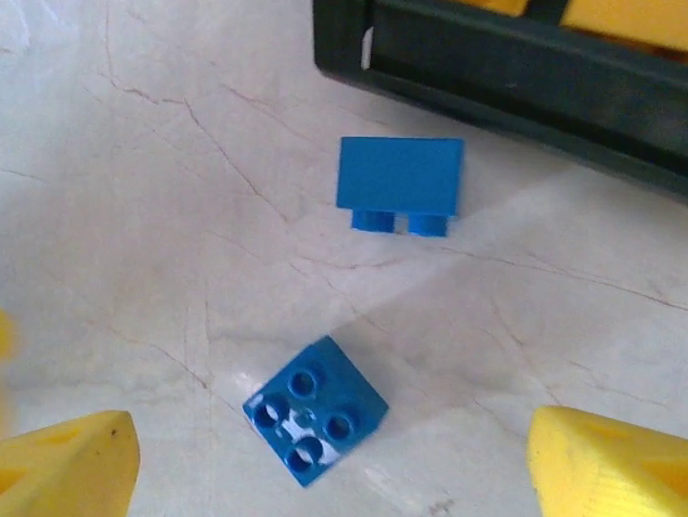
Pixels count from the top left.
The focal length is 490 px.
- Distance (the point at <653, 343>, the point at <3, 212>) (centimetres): 24.3
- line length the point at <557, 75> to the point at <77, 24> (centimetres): 18.2
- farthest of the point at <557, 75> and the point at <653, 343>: point at <653, 343>
